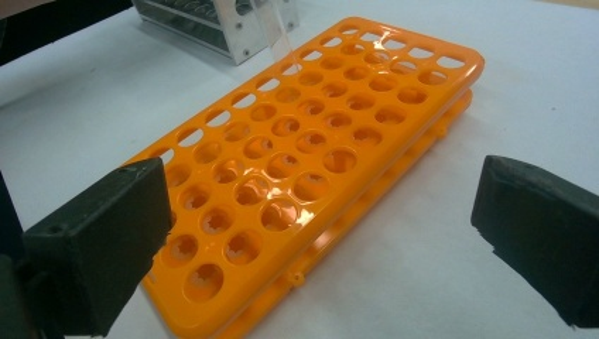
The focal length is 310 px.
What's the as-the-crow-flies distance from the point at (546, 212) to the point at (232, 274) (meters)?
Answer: approx. 0.115 meters
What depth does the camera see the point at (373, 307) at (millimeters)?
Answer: approx. 163 millimeters
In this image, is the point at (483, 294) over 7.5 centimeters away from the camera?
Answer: yes
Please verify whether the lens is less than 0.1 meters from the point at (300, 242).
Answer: no
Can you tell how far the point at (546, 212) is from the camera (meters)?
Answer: approx. 0.066 meters
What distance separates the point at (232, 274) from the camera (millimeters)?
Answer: approx. 136 millimeters
